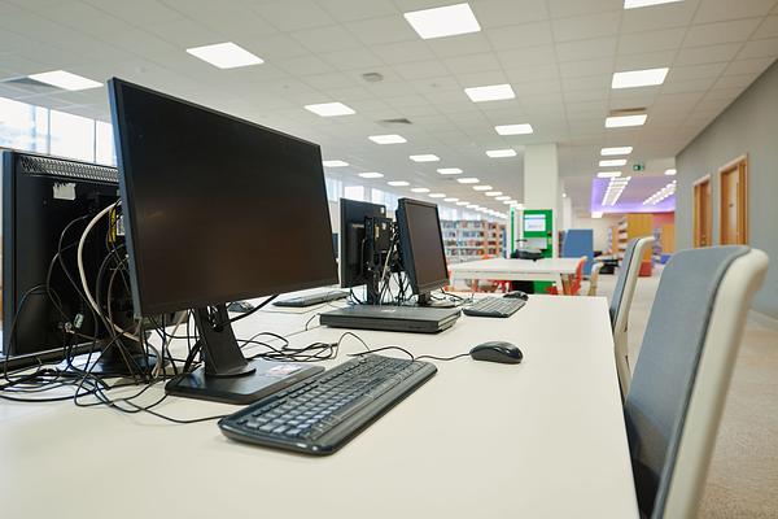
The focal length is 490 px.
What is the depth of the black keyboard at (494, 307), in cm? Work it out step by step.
Edge pixels: (463, 306), (523, 306)
Actual size ≈ 24.0 cm
Apparent size = 523 - 463 = 60 px
Depth = focal length × actual size / apparent size = 490 × 24.0 / 60 = 196.0 cm
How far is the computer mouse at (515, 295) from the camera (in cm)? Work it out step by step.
Edge pixels: (504, 293), (528, 297)
Actual size ≈ 11.9 cm
Apparent size = √((528 - 504)² + (297 - 293)²) = 24 px
Depth = focal length × actual size / apparent size = 490 × 11.9 / 24 = 243.0 cm
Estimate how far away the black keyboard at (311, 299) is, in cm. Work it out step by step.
Edge pixels: (275, 306), (349, 293)
Actual size ≈ 34.0 cm
Apparent size = √((349 - 275)² + (306 - 293)²) = 75 px
Depth = focal length × actual size / apparent size = 490 × 34.0 / 75 = 222.1 cm
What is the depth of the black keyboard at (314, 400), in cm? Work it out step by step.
Edge pixels: (250, 444), (431, 362)
Actual size ≈ 30.4 cm
Apparent size = √((431 - 250)² + (444 - 362)²) = 199 px
Depth = focal length × actual size / apparent size = 490 × 30.4 / 199 = 74.9 cm
